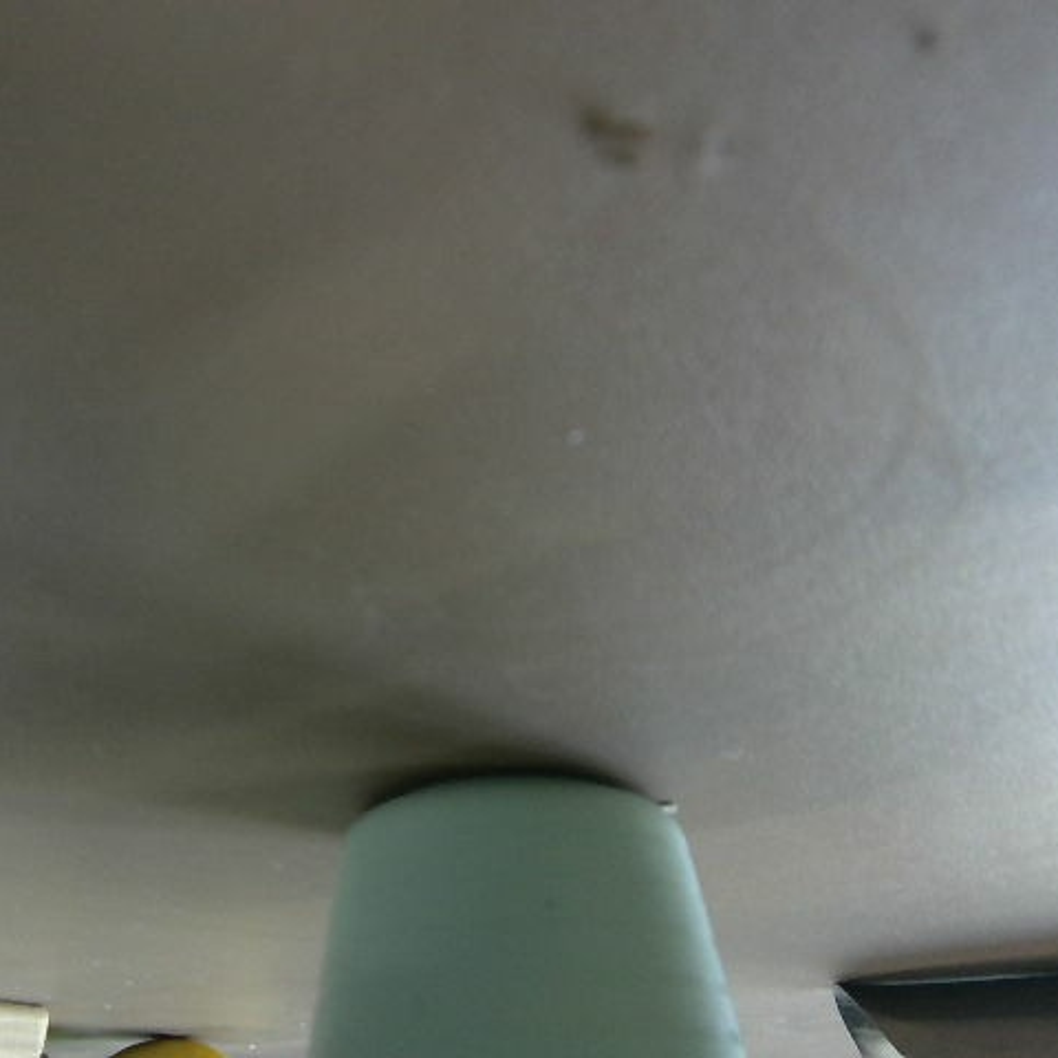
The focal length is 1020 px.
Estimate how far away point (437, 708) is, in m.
0.135
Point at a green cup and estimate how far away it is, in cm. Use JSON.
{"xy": [521, 926], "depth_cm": 13.6}
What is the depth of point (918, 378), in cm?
7.9
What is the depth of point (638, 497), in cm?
9.2
